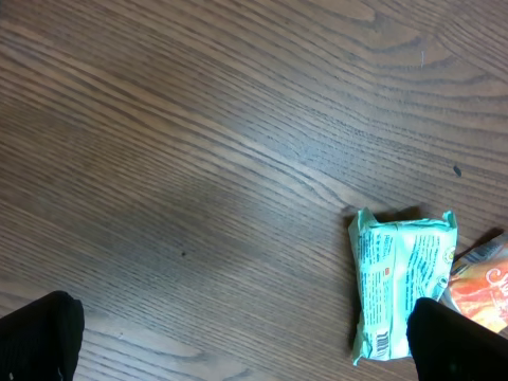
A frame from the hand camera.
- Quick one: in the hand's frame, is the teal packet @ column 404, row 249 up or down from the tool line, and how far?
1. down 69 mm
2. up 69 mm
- 1
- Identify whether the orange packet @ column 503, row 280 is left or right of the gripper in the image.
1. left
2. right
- 2
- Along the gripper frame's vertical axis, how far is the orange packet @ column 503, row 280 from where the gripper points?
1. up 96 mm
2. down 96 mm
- 2
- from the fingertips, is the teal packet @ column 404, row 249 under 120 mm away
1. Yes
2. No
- 2
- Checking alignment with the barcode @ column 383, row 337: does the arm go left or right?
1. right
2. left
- 1
